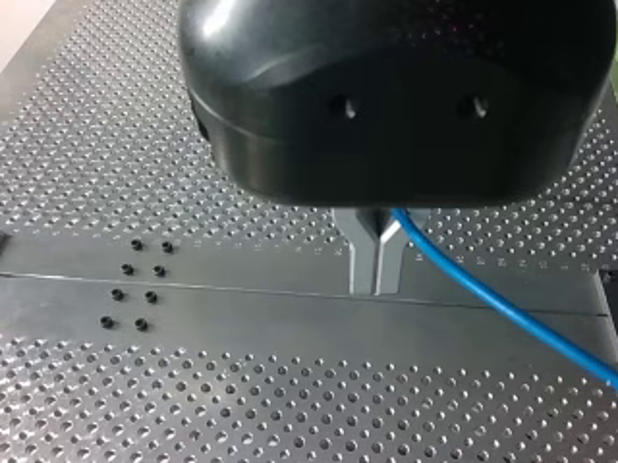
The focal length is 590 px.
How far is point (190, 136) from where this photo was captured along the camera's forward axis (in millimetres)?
697

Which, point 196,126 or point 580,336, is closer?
point 580,336

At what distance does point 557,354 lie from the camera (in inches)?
19.51

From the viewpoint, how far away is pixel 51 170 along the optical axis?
65.8 cm

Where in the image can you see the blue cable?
[543, 328]

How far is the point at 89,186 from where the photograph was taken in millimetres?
640

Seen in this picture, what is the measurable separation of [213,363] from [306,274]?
12.1 centimetres

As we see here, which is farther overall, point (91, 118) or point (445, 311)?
point (91, 118)

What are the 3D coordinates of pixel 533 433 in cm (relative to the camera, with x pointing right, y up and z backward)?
(17.6, -15.8, -45.0)

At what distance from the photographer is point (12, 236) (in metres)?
0.593

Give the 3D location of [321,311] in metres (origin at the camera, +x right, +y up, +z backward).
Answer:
(0.011, -0.073, -0.528)

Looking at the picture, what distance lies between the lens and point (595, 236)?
0.587 metres

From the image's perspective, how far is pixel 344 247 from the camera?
580 mm

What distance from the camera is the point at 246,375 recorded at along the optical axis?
1.595 feet

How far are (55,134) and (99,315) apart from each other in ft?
0.906

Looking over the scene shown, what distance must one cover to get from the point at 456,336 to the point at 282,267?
6.86 inches

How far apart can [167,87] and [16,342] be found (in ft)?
1.251

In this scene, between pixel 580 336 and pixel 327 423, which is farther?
pixel 580 336
